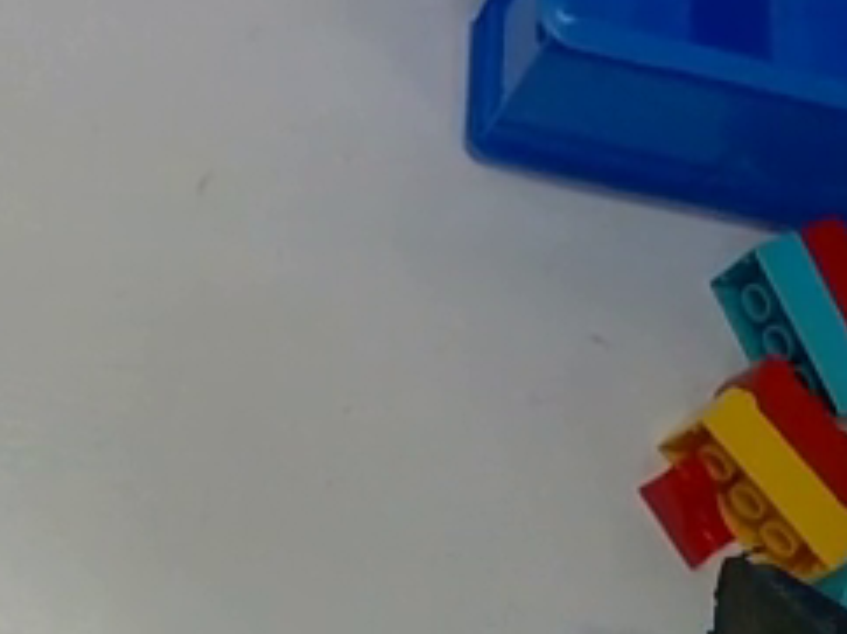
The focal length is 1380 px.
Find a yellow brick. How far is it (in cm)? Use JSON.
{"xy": [733, 418], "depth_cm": 43.7}
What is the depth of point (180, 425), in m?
0.418
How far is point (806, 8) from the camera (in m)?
0.533
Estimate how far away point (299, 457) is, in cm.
42.6
